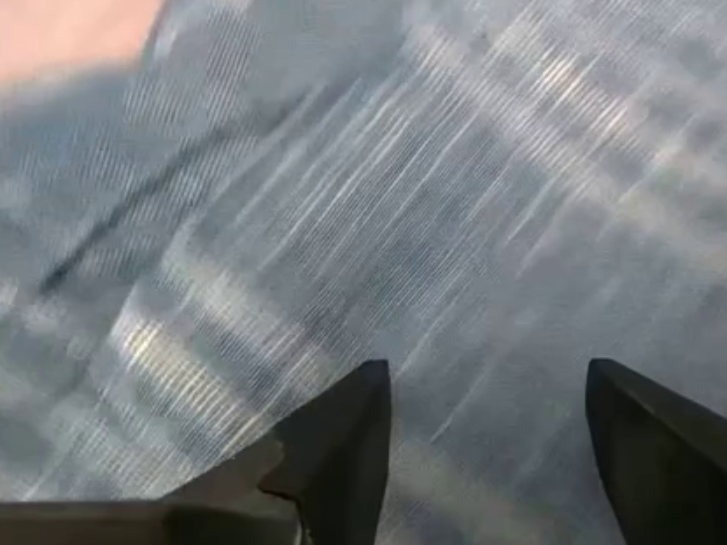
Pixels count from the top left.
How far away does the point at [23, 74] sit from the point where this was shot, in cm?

15.7 centimetres

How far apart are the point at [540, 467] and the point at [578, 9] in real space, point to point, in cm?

10.6 centimetres

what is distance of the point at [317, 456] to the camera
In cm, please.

6.9 centimetres

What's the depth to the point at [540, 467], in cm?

10.3 centimetres

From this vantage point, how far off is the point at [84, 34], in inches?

6.2 inches

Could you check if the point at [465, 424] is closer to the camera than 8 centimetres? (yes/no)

no

